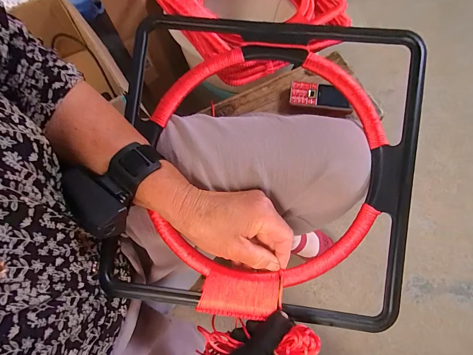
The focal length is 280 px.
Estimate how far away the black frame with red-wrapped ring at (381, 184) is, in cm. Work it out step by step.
Edges: (335, 25), (303, 323)
Actual size ≈ 33.4 cm
Apparent size = √((335 − 303)² + (323 − 25)²) = 300 px
Distance = focal length × actual size / apparent size = 280 × 33.4 / 300 = 31.2 cm
